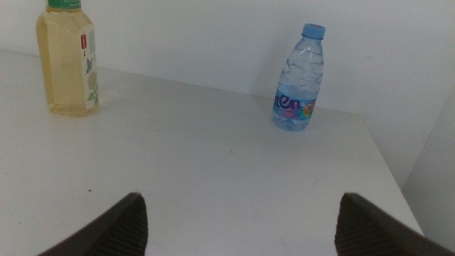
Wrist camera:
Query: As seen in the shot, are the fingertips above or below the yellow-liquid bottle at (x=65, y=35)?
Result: The fingertips appear below the yellow-liquid bottle at (x=65, y=35) in the shot.
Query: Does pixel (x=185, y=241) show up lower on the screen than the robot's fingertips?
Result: Yes.
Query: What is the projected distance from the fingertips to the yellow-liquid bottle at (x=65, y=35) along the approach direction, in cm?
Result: Around 33.3 centimetres forward.
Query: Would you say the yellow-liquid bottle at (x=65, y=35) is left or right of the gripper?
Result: Hmm, left.
